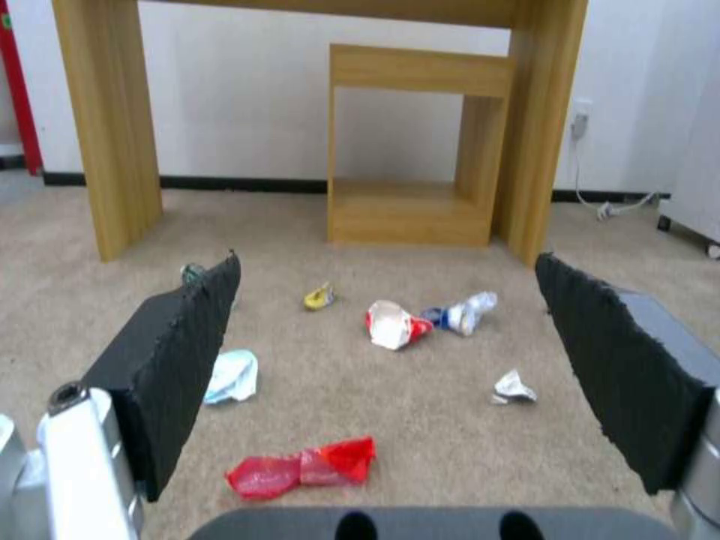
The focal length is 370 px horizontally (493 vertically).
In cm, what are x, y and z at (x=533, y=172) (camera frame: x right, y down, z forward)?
(56.0, -23.9, 115.7)

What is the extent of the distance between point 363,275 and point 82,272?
2.625 feet

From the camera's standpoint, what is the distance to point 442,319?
0.877 m

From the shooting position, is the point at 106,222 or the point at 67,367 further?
the point at 106,222

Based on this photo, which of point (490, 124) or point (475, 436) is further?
point (490, 124)

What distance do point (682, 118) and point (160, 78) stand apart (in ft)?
8.006

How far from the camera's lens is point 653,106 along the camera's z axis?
67.19 inches

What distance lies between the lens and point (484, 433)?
64.1 centimetres

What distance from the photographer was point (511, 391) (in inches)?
27.51

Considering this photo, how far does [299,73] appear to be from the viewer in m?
1.542

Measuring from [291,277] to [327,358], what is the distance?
12.85 inches

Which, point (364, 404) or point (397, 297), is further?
point (397, 297)

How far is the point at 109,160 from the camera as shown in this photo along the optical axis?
1037 mm

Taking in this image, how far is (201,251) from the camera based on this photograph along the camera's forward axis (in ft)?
3.750

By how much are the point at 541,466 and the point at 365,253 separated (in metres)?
0.731

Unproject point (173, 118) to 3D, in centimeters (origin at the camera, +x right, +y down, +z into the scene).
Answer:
(-81.9, -49.6, 154.2)

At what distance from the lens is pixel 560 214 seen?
1648 mm

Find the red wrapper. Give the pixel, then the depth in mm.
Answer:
[300,466], 537 mm
